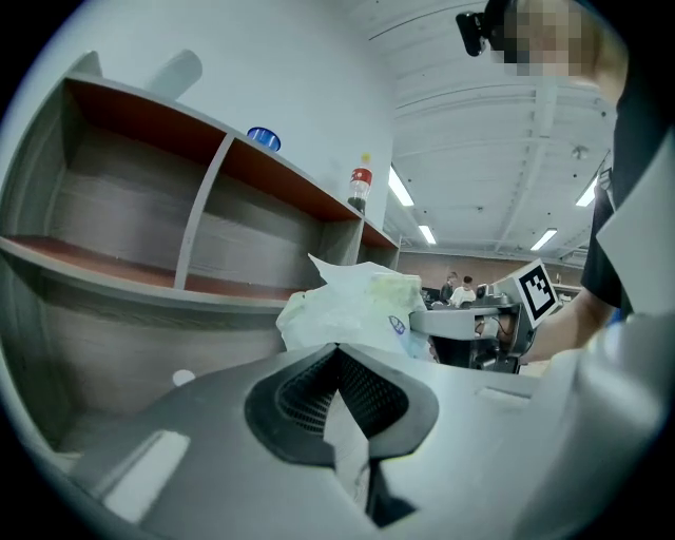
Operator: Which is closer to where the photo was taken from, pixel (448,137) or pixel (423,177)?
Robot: pixel (448,137)
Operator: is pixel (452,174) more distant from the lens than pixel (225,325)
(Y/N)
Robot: Y
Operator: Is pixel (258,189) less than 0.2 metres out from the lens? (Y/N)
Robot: N
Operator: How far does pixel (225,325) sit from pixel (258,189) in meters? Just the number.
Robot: 0.30
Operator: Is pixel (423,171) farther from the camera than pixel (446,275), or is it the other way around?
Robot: pixel (446,275)
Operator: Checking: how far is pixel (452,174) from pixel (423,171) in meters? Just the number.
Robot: 0.46
